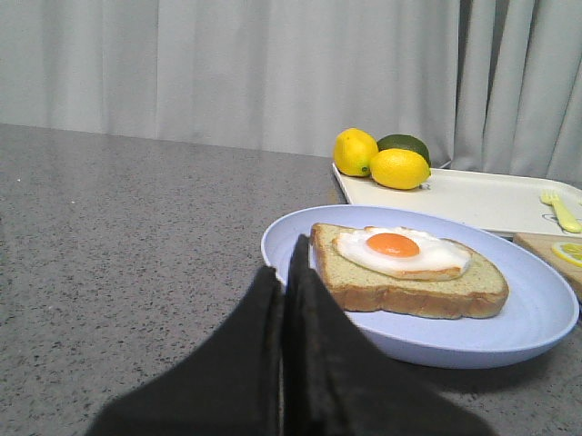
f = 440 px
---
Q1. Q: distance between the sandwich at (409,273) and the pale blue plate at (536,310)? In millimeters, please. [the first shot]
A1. 98 millimeters

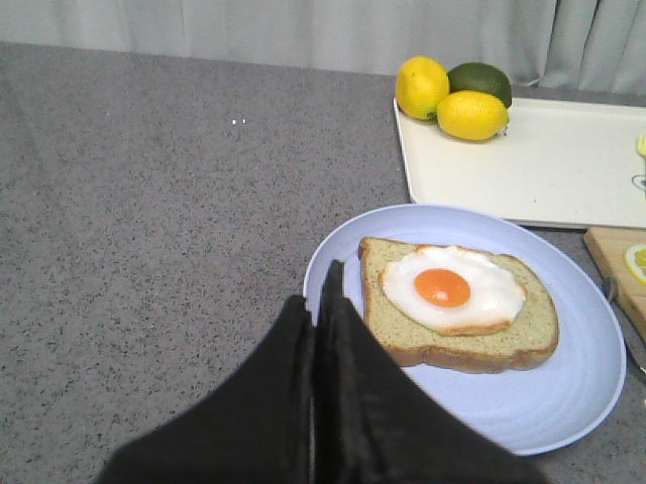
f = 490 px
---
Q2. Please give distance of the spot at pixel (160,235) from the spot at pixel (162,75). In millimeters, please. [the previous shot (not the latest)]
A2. 414 millimeters

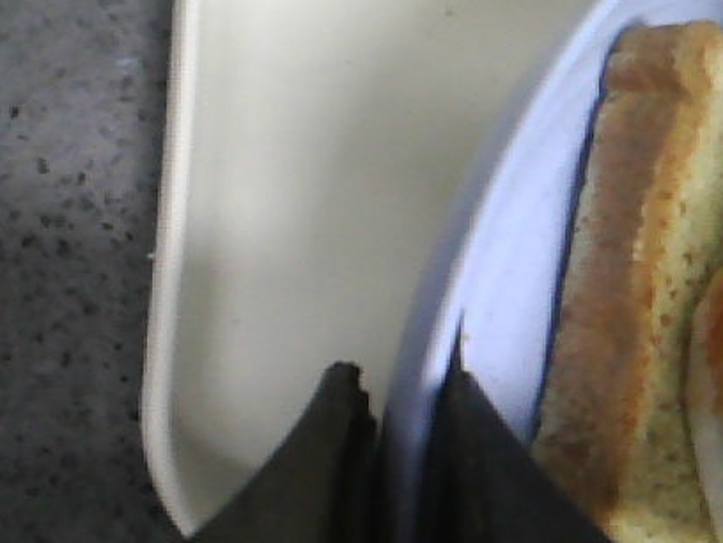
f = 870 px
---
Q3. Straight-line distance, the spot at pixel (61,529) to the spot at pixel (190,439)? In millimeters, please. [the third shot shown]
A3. 26 millimeters

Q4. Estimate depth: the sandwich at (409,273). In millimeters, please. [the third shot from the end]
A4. 312 millimeters

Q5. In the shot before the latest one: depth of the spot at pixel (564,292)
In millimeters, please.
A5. 395 millimeters

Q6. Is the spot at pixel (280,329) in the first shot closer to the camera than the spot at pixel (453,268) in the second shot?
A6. Yes

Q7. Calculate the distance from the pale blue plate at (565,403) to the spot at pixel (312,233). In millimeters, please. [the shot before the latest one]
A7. 236 millimeters

